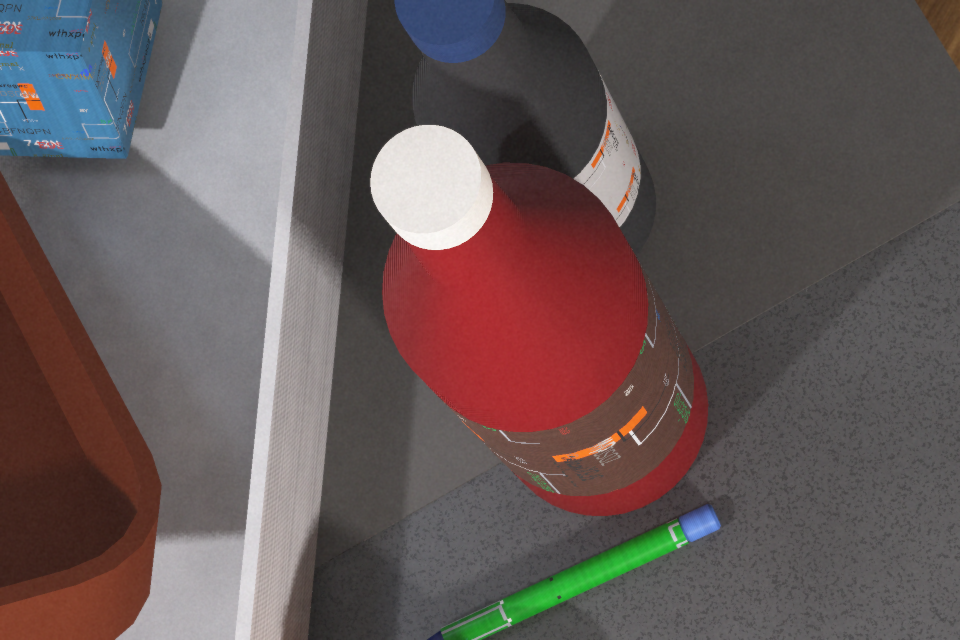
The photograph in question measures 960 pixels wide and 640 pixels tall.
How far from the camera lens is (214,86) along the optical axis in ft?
3.858

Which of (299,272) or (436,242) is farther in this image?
(299,272)

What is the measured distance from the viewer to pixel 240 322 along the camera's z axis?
1.152 m

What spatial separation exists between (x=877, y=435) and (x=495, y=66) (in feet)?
0.774

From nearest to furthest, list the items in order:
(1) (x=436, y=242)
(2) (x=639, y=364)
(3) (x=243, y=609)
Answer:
(1) (x=436, y=242) < (2) (x=639, y=364) < (3) (x=243, y=609)

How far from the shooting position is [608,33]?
115.4 cm

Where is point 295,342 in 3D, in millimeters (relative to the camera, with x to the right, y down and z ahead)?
(-64, 8, 1092)

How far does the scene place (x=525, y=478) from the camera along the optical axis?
1.069 m

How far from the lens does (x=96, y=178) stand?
117.6 centimetres

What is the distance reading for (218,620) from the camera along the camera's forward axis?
112.7 centimetres

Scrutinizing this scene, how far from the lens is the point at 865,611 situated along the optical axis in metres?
1.088

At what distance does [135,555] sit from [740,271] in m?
0.247

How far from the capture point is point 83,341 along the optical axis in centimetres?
108.0

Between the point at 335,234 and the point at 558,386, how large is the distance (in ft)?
0.752

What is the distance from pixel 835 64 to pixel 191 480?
277mm

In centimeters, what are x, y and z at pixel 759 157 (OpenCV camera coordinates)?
(10.0, -5.8, 113.2)

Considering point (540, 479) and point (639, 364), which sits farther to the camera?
point (540, 479)

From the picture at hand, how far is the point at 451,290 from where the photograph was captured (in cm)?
89.1

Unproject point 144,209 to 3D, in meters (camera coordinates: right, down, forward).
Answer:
(-0.125, -0.041, 1.170)

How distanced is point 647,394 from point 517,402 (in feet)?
0.265

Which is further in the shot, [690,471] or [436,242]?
[690,471]

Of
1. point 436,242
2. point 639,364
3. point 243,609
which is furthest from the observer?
point 243,609

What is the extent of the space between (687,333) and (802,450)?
0.194ft
